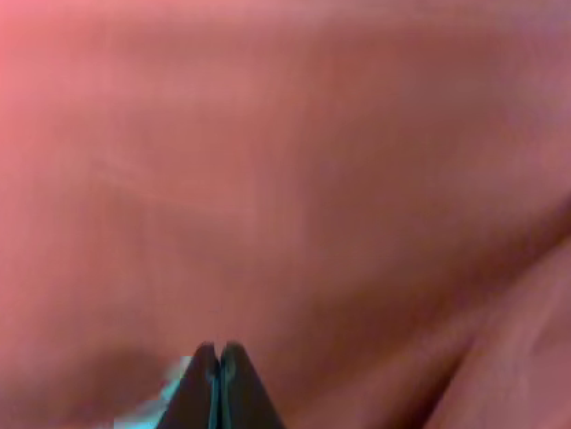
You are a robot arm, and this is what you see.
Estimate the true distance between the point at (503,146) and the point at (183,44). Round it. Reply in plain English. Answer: It's about 4 inches.
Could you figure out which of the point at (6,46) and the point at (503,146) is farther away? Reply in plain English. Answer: The point at (503,146), I'd say.
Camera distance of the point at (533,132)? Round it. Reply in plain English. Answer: Close to 6 inches.
